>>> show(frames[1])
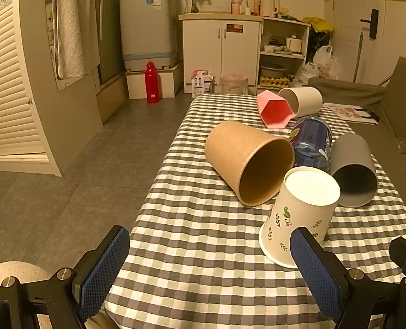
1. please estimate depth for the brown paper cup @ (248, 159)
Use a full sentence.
The distance from the camera to the brown paper cup @ (248, 159) is 21.8 cm.
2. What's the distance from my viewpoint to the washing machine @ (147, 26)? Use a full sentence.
Along the camera's viewing axis, the washing machine @ (147, 26) is 163.8 cm out.
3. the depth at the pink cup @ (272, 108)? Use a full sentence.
The camera is separated from the pink cup @ (272, 108) by 41.3 cm.
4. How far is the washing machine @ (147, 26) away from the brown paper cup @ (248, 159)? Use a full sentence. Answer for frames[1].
As the crow flies, the washing machine @ (147, 26) to the brown paper cup @ (248, 159) is 195.2 cm.
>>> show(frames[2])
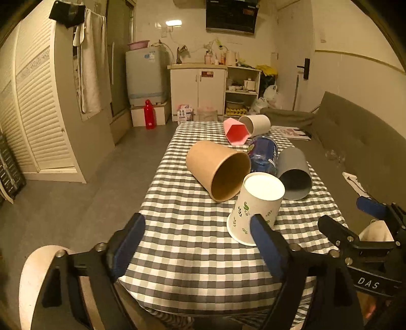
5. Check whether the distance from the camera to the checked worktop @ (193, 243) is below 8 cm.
Nope
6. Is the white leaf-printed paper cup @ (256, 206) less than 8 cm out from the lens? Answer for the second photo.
Nope
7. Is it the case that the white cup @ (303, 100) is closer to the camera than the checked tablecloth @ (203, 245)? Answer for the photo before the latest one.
Nope
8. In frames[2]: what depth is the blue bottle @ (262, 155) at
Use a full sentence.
The blue bottle @ (262, 155) sits 26.0 cm from the camera.
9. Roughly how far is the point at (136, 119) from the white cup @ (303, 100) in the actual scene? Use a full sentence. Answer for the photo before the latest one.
distance from the point at (136, 119) to the white cup @ (303, 100) is roughly 146.8 cm
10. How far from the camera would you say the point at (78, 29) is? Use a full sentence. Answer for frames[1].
The z-distance from the camera to the point at (78, 29) is 96.9 cm.
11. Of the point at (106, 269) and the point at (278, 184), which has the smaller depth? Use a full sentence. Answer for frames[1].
When the point at (106, 269) and the point at (278, 184) are compared by distance to the camera, the closer is the point at (106, 269).
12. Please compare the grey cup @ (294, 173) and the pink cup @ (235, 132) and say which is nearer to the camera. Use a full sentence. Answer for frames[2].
Between the grey cup @ (294, 173) and the pink cup @ (235, 132), the one more in the foreground is the grey cup.
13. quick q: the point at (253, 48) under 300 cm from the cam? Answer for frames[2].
Yep
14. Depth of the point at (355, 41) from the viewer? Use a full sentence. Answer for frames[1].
From where the picture was taken, the point at (355, 41) is about 134.7 cm away.
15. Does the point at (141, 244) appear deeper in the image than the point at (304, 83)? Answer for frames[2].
Nope
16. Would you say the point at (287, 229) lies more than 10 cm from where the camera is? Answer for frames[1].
Yep
